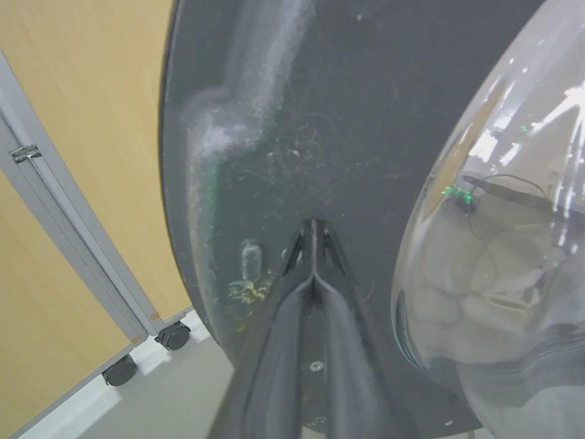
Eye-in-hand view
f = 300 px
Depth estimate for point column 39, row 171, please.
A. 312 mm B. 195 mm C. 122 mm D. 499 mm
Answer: A.
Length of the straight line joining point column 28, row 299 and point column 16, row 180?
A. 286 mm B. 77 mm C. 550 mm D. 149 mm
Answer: D.
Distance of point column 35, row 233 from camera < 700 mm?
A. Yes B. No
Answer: A.
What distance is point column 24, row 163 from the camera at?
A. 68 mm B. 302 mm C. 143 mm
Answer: B.
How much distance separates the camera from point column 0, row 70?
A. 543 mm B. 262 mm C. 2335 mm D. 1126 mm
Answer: B.
